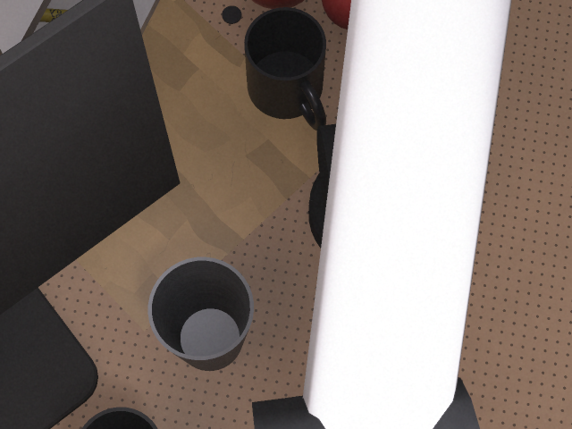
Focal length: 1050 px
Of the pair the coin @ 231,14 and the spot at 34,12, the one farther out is the coin @ 231,14.
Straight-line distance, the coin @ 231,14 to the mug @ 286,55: 2.8 inches.
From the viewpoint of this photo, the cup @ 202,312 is 36.8 inches away.
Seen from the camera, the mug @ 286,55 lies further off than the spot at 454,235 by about 23.8 inches.
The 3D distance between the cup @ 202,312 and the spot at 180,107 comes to 8.0 inches.
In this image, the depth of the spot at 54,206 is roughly 29.8 inches.
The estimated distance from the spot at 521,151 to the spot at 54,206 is 18.0 inches.
